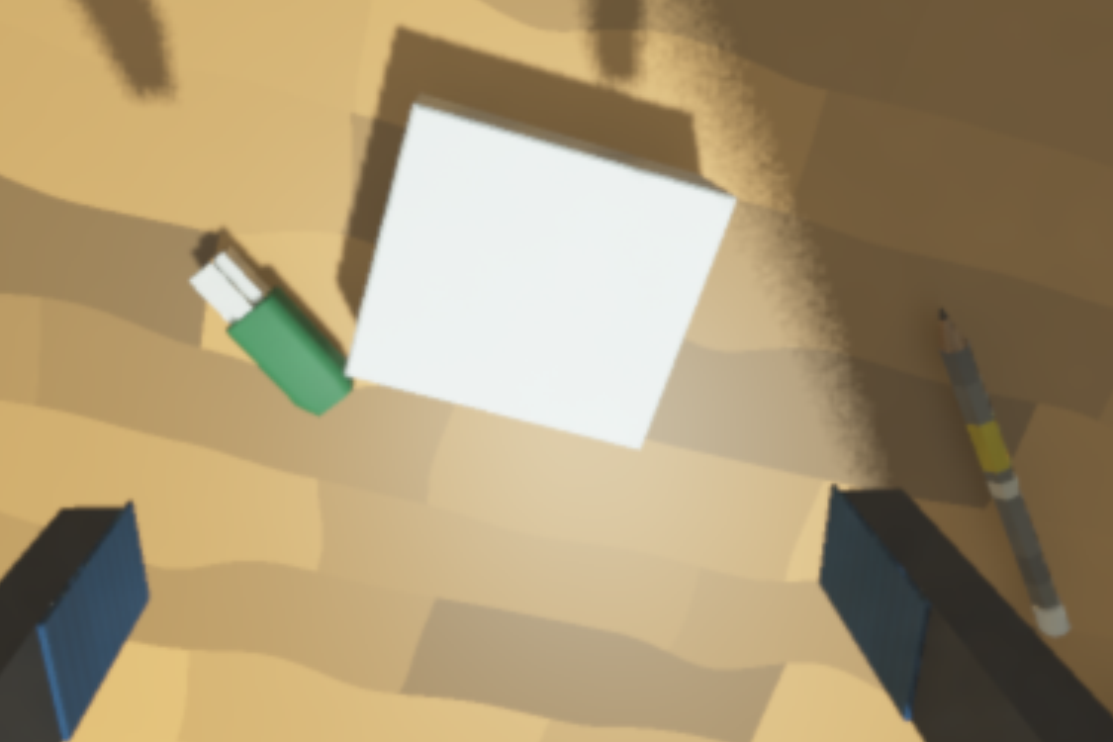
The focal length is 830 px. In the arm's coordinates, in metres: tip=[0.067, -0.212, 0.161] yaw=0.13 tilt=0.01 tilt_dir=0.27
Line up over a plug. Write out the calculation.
Plug: at (274, 333)
Where the gripper would land: (477, 335)
Error right in the image ≈ -0.051 m
Error up in the image ≈ -0.004 m
Image right, in the arm's axes = (cos(yaw), sin(yaw)) = (cos(0.13), sin(0.13)) = (0.992, 0.130)
Image up, in the arm's axes = (-sin(yaw), cos(yaw)) = (-0.130, 0.992)
Move = error right × image right + error up × image up = -0.051 × (0.992, 0.130) + (-0.004) × (-0.130, 0.992) = (-0.050, -0.011) m
Target = tip + move = (0.067, -0.212) + (-0.050, -0.011) = (0.017, -0.223) m
Distance to move = √((-0.050)² + (-0.011)²) = 0.051 m
Lined up to begin with (within 0.02 m)? 0.051 ≥ 0.02, so no
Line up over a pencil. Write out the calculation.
Pencil: at (1001, 476)
Where the gripper would land: (477, 335)
Error right in the image ≈ 0.145 m
Error up in the image ≈ -0.053 m
Image right, in the arm's axes = (cos(yaw), sin(yaw)) = (cos(0.13), sin(0.13)) = (0.992, 0.130)
Image up, in the arm's axes = (-sin(yaw), cos(yaw)) = (-0.130, 0.992)
Move = error right × image right + error up × image up = 0.145 × (0.992, 0.130) + (-0.053) × (-0.130, 0.992) = (0.151, -0.034) m
Target = tip + move = (0.067, -0.212) + (0.151, -0.034) = (0.218, -0.246) m
Distance to move = √(0.151² + (-0.034)²) = 0.155 m
Lined up to begin with (within 0.02 m)? 0.155 ≥ 0.02, so no
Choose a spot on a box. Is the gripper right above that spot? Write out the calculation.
Box: at (535, 274)
Where the gripper would land: (477, 335)
Error right in the image ≈ 0.013 m
Error up in the image ≈ 0.014 m
Image right, in the arm's axes = (cos(yaw), sin(yaw)) = (cos(0.13), sin(0.13)) = (0.992, 0.130)
Image up, in the arm's axes = (-sin(yaw), cos(yaw)) = (-0.130, 0.992)
Move = error right × image right + error up × image up = 0.013 × (0.992, 0.130) + 0.014 × (-0.130, 0.992) = (0.011, 0.016) m
Target = tip + move = (0.067, -0.212) + (0.011, 0.016) = (0.078, -0.196) m
Distance to move = √(0.011² + 0.016²) = 0.019 m
Lined up (within 0.02 m)? 0.019 < 0.02, so yes
